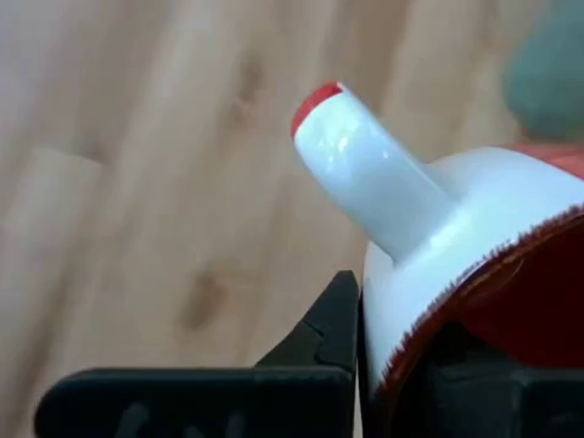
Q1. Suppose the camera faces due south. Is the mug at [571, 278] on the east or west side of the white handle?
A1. west

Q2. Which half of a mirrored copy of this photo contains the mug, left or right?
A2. left

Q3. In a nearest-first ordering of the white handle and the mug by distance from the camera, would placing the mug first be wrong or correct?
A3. wrong

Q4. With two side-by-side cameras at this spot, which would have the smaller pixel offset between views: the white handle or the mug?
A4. the mug

